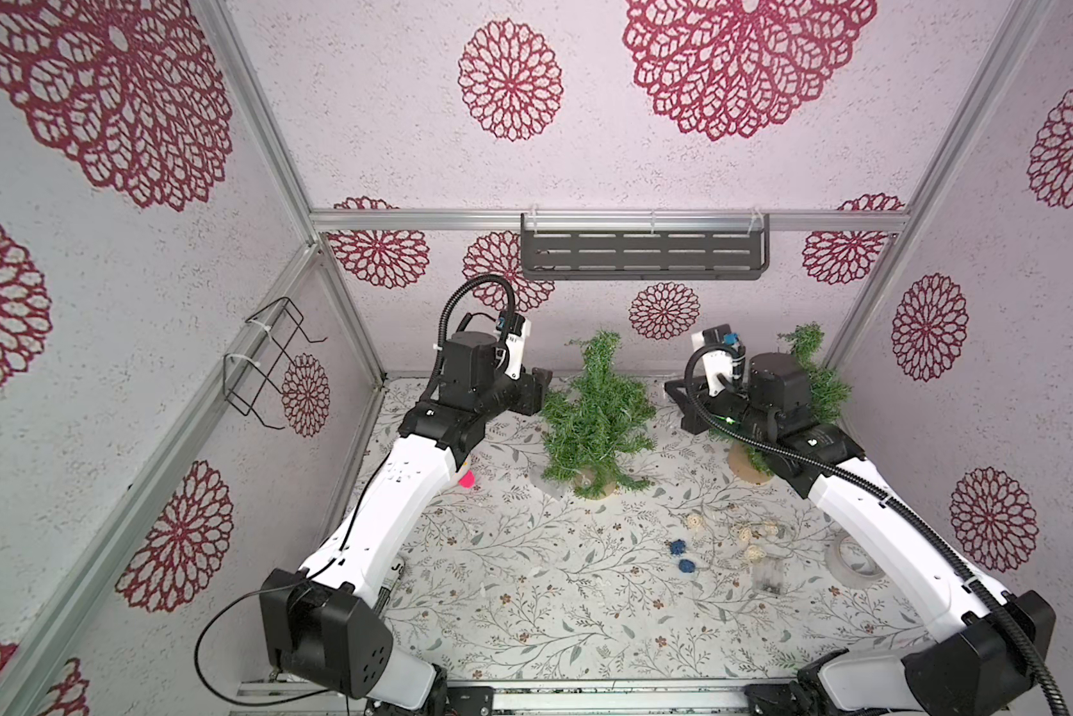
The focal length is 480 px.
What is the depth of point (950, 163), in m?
0.850
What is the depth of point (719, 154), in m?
0.872
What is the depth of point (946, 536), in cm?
88.7
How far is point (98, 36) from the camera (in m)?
0.551
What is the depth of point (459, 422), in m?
0.552
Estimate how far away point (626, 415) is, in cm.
83.2
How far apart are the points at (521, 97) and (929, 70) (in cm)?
66.8
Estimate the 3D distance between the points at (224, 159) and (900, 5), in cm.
105.5
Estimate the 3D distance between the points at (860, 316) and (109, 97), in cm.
133.5
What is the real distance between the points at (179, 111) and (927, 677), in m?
1.129
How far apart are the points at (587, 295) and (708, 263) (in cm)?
28.9
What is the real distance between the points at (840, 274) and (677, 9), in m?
0.635
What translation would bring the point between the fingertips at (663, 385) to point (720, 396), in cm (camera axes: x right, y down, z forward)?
6.4, 2.1, -9.1
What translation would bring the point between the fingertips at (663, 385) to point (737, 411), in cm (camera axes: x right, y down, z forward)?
7.9, 4.2, -11.7
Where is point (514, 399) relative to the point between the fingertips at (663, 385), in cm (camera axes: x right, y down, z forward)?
-22.6, 2.4, -5.9
